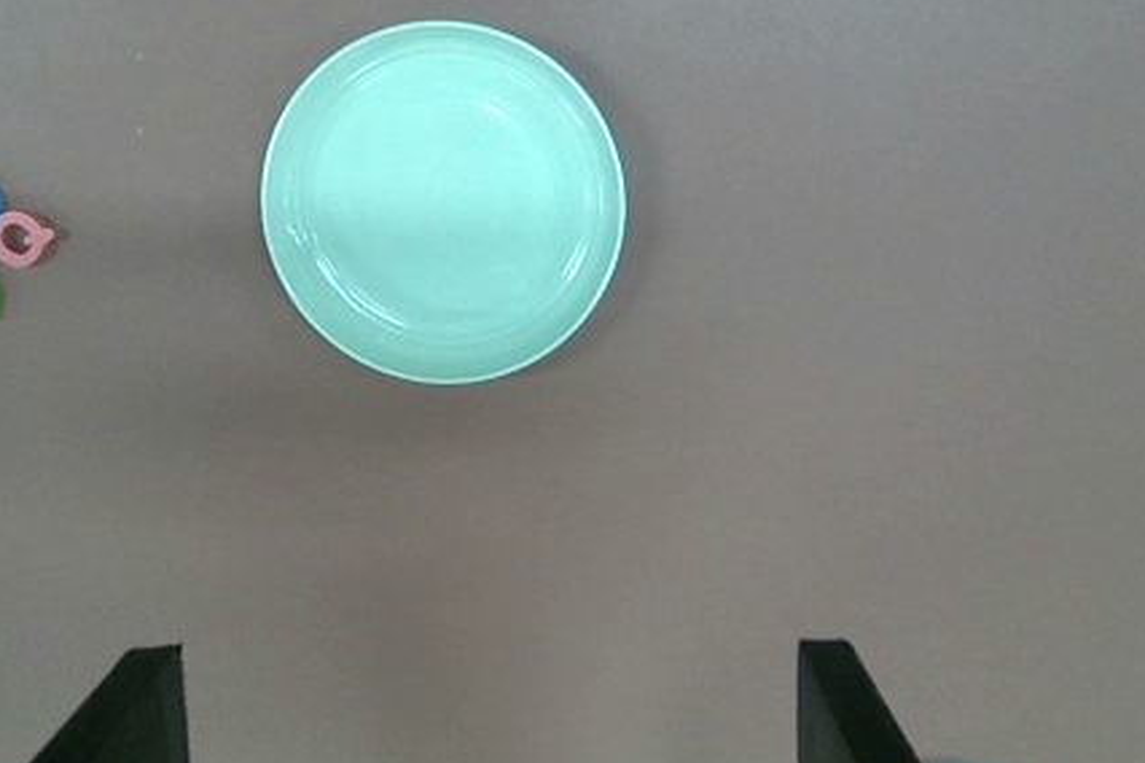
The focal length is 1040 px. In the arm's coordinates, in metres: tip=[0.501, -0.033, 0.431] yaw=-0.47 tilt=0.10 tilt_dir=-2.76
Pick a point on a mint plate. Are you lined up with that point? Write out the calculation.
Mint plate: pixel (444, 205)
Going straight down, the gripper lands at: (581, 247)
Offset right in the picture: about -0.075 m
Offset up in the picture: about 0.025 m
Picture right, in the arm's axes = (cos(yaw), sin(yaw)) = (cos(-0.47), sin(-0.47)) = (0.892, -0.453)
Picture up, in the arm's axes = (-sin(yaw), cos(yaw)) = (0.453, 0.892)
Move = offset right * picture right + offset up * picture up = -0.075 * (0.892, -0.453) + 0.025 * (0.453, 0.892) = (-0.056, 0.056) m
Goal = tip + move = (0.501, -0.033) + (-0.056, 0.056) = (0.445, 0.023) m
Length of the move = sqrt((-0.056)^2 + 0.056^2) = 0.079 m
Lined up (within 0.02 m)? 0.079 >= 0.02, so no
